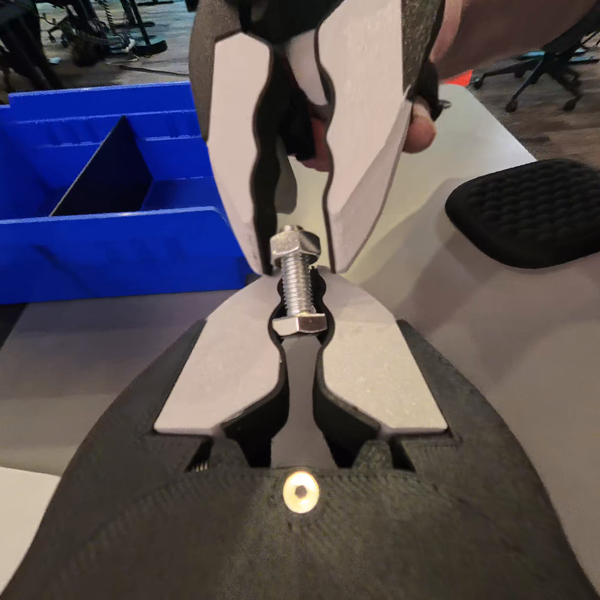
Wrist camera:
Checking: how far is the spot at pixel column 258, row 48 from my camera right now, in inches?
4.0 in
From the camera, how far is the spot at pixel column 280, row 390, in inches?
2.8 in
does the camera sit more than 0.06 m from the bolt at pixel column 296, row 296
yep
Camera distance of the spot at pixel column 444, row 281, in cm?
26.2 cm
